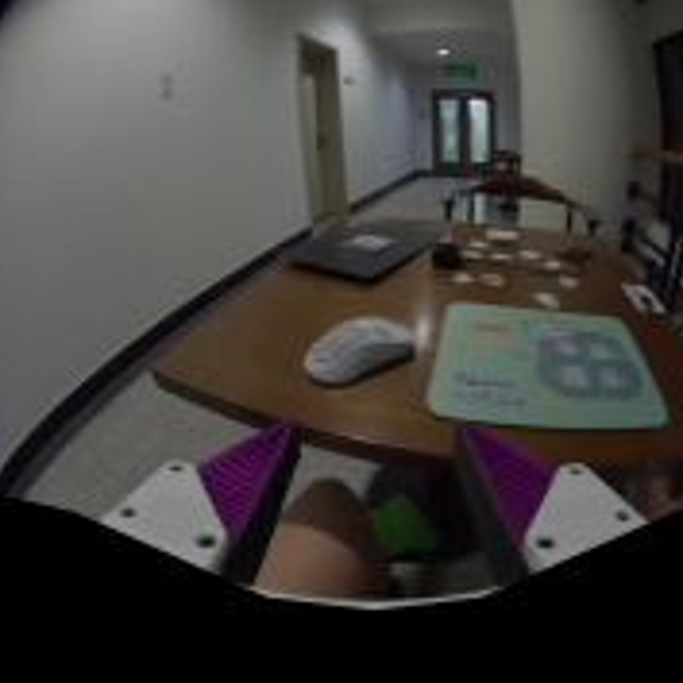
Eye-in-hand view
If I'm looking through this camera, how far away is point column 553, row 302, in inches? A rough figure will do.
16
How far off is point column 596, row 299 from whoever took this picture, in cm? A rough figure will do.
40
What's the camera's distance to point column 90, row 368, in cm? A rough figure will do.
139
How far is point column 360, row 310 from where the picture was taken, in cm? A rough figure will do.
44
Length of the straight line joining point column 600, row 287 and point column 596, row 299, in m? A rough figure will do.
0.06
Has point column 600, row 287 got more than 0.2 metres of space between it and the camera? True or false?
True.
